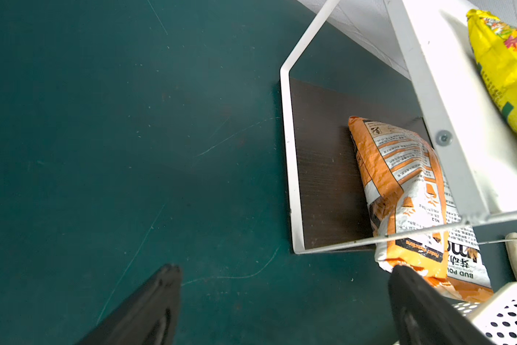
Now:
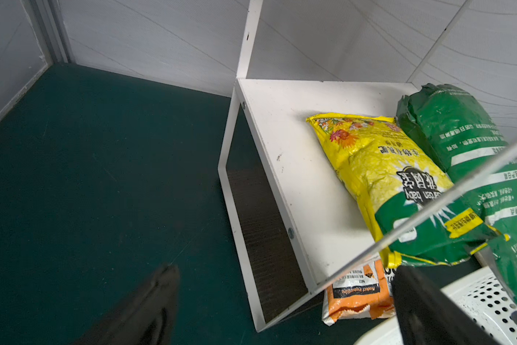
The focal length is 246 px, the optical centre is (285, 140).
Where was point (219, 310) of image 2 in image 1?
[257, 216]
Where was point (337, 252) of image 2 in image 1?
[506, 187]
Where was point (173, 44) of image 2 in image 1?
out of view
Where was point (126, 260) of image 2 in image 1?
[167, 123]
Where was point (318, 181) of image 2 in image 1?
[473, 94]
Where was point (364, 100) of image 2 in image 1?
hidden
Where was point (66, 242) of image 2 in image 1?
[104, 76]
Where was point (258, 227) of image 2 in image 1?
[311, 148]
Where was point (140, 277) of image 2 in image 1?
[178, 147]
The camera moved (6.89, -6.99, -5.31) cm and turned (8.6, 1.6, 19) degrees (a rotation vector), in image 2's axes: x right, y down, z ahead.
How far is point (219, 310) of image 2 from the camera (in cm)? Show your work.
Match in image 1: (257, 216)
Lens distortion: small, but non-square pixels can throw off triangulation
Estimated depth ≈ 27.3 cm
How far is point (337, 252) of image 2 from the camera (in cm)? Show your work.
Match in image 1: (506, 187)
Lens distortion: small, but non-square pixels can throw off triangulation
Estimated depth ≈ 17.1 cm
